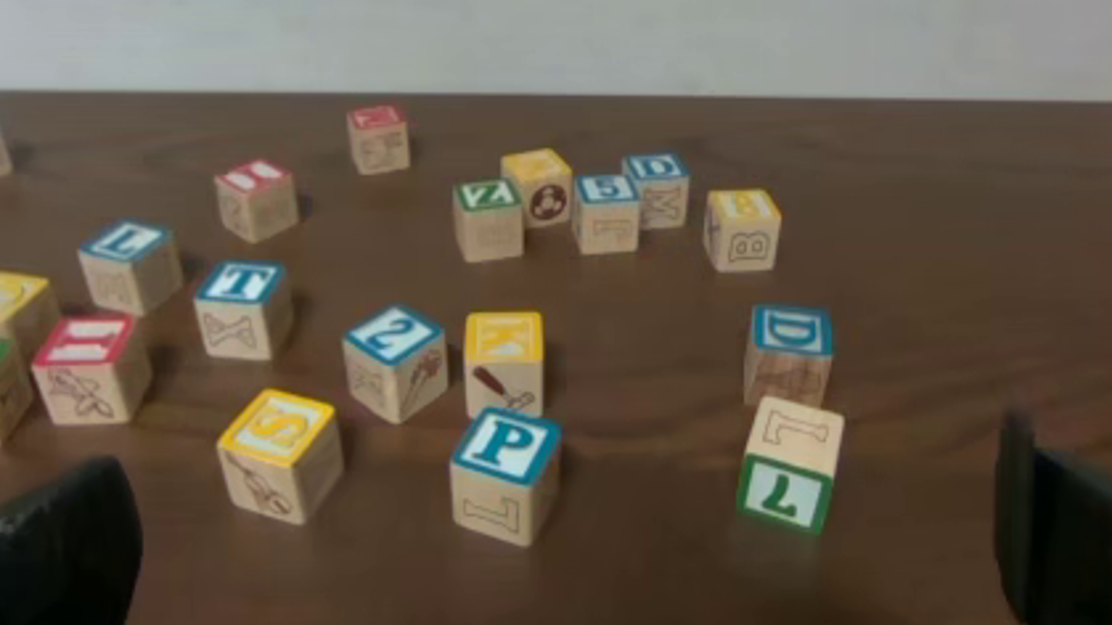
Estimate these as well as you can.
Query: When the yellow-faced cube near (740,226) is dragged toward the photo's centre, which side of it trails, right or left?
(A) left
(B) right
Result: B
Query: When the wrist drifts left in the image from above the patterned cube near (393,348), is it going away from or toward the yellow-faced cube near (740,226)?
(A) toward
(B) away from
Result: B
